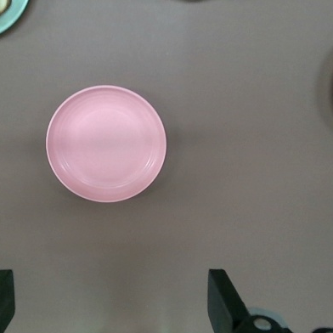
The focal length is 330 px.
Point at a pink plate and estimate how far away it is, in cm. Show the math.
Pixel: (105, 142)
Endpoints: (53, 170), (159, 117)
Size in pixels = √((159 - 53)² + (170 - 117)²) = 119 px
True size ≈ 19.8 cm
Distance from the camera = focal length · true size / size in pixels = 330 · 19.8 / 119 = 54.9 cm
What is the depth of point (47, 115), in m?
0.55
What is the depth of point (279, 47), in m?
0.54
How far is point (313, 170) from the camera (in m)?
0.59
